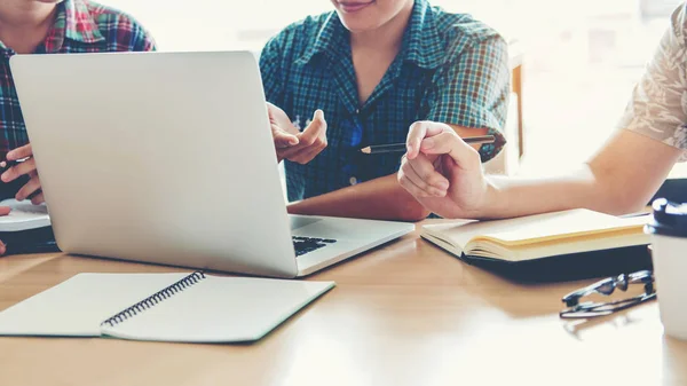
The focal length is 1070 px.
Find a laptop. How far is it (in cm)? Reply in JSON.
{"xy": [172, 165], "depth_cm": 109.5}
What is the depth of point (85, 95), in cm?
113.0
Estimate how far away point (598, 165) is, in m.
1.326
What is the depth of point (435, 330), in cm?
93.0
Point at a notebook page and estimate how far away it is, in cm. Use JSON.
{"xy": [221, 310], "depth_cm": 99.3}
